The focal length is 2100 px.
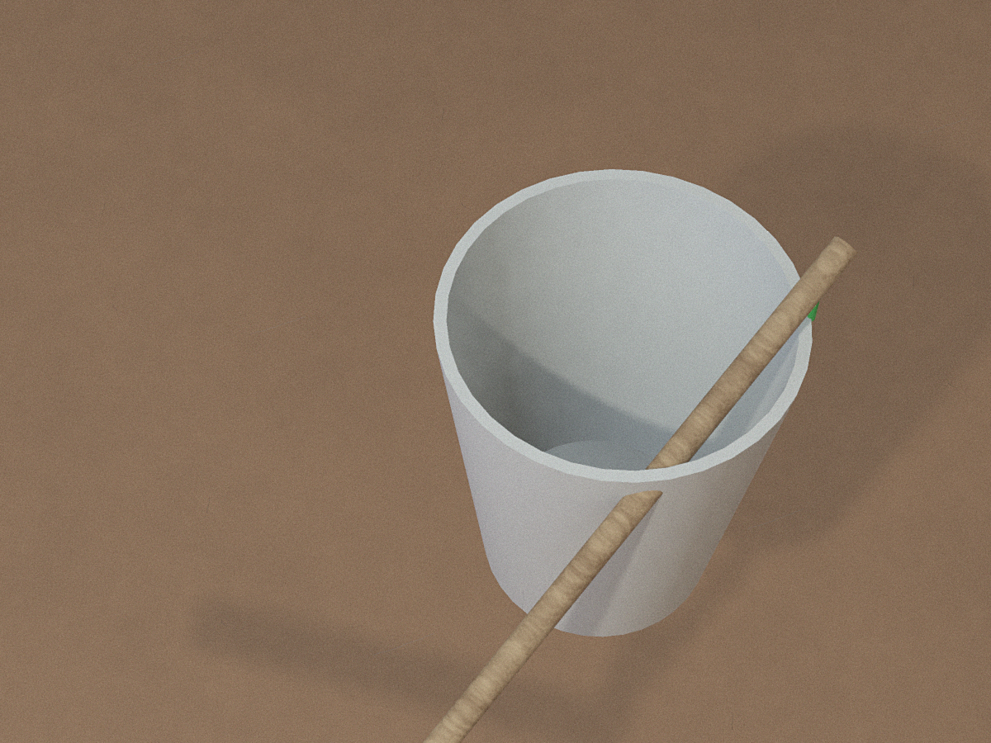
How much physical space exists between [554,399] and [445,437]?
0.39 m

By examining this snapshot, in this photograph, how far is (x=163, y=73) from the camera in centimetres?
106.8

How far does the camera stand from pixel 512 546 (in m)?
0.52

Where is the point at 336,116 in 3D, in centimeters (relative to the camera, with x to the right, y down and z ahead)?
(-8.0, -12.8, 105.5)

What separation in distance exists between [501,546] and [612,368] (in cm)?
6.1

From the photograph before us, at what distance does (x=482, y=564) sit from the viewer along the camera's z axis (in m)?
0.92

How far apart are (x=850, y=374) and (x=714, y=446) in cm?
44.3

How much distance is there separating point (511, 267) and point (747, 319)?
0.194 feet

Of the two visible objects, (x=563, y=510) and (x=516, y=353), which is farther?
(x=516, y=353)

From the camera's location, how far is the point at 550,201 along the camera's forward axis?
503 millimetres

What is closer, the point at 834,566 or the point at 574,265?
the point at 574,265

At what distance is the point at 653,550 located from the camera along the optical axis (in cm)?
49.7

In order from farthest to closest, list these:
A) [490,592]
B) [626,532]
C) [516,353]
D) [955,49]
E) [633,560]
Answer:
[955,49]
[490,592]
[516,353]
[633,560]
[626,532]

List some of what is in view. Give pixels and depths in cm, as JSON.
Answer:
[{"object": "cup", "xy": [608, 380], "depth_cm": 55.9}]

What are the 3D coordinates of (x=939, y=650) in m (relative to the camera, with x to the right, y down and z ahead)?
(0.191, 0.120, 0.900)

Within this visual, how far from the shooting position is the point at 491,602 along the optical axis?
2.981 feet

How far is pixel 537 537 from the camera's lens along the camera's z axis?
19.66 inches

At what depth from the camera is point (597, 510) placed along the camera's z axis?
47.3 centimetres
